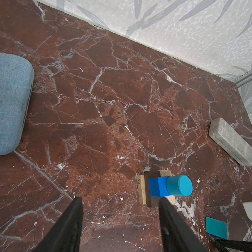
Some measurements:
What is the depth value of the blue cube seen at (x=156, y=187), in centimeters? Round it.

Close to 25 cm.

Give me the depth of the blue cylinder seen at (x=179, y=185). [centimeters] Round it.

About 22 cm from the camera.

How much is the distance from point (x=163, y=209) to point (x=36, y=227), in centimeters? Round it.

~21 cm

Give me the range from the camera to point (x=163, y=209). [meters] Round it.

Depth: 0.09 m.

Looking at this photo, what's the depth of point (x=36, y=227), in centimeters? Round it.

20 cm, roughly.

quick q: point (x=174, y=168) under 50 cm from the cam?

yes

